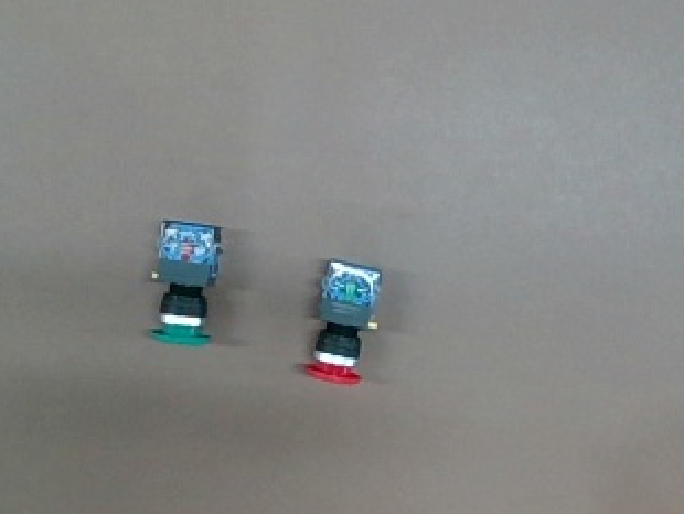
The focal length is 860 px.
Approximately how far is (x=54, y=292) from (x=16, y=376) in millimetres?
63

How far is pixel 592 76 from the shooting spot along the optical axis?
55.4cm

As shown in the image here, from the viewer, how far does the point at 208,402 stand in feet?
1.92

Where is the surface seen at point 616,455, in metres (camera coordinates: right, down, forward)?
(0.189, 0.137, 0.567)

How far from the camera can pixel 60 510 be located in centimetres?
59.6

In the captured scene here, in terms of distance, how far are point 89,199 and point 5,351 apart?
11.8 centimetres

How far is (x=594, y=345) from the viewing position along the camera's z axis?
564 millimetres

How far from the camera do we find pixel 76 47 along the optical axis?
576 millimetres

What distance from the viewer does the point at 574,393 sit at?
22.33 inches

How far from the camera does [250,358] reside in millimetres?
581

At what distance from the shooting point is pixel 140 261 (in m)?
0.58

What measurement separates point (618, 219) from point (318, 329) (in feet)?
0.70

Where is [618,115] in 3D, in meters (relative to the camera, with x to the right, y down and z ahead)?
(0.183, -0.093, 0.554)

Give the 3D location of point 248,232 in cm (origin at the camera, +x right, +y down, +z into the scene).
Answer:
(-6.1, -1.5, 57.6)

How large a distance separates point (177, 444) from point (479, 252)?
0.798 ft

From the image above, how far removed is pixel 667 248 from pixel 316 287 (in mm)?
237

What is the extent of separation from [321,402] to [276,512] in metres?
0.08

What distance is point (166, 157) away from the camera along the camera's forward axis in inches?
22.69
